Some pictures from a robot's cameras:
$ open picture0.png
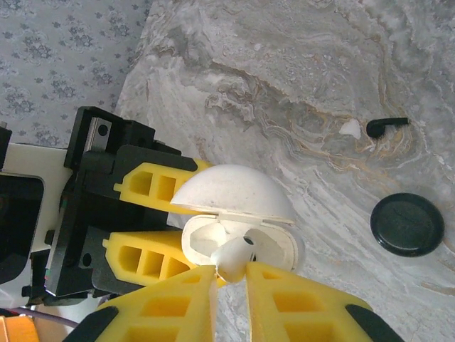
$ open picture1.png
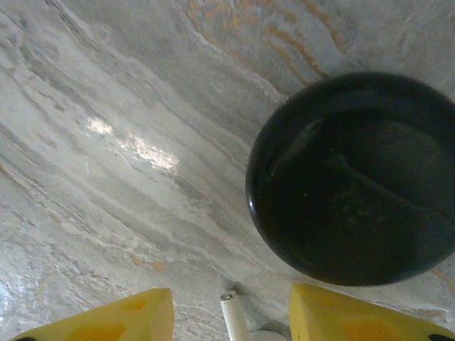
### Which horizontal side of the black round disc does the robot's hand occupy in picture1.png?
left

